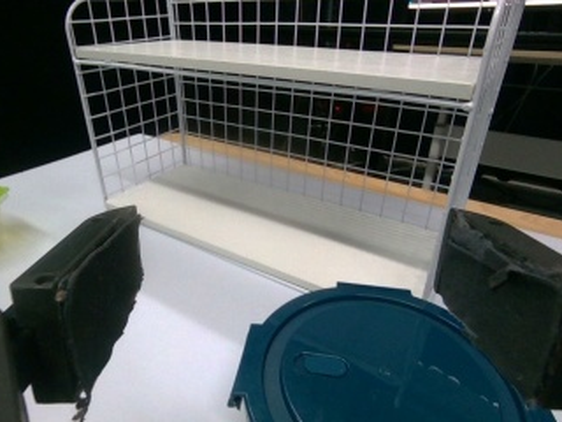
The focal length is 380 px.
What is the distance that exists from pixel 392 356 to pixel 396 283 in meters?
0.143

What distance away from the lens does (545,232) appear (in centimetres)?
50.4

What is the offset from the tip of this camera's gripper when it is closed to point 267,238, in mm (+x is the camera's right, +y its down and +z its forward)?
(-15, 23, 307)

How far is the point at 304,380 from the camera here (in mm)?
201

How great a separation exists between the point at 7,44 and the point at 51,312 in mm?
1240

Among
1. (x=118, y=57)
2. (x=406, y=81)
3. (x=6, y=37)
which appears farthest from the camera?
(x=6, y=37)

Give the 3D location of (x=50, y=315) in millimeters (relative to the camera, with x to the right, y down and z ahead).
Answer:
(-38, 17, 60)

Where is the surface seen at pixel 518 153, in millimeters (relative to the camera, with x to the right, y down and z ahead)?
(989, -239, 1670)

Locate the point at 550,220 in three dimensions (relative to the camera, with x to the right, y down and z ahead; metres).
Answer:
(0.357, 0.013, 0.535)

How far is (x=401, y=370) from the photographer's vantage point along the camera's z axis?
212 millimetres

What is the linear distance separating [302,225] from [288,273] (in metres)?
0.090

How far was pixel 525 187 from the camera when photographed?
1.870 meters

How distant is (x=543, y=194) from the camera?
1.832 meters

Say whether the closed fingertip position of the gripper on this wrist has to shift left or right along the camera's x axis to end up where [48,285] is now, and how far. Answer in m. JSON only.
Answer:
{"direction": "left", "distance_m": 0.038}

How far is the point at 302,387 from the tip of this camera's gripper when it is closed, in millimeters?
120

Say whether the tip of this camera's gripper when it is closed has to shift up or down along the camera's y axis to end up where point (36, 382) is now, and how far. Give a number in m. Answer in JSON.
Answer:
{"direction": "down", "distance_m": 0.024}

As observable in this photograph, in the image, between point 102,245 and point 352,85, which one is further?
point 352,85

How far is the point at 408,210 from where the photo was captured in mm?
512

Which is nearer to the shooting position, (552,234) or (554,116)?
(552,234)

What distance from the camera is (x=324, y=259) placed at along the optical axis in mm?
388

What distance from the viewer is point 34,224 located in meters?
0.452

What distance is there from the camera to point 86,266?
0.067m

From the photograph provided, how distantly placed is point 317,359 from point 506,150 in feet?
5.813

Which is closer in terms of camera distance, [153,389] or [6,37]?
[153,389]

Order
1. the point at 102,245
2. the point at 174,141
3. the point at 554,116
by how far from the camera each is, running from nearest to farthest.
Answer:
the point at 102,245 → the point at 174,141 → the point at 554,116

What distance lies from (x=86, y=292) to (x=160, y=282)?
1.037ft

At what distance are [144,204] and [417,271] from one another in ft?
1.079
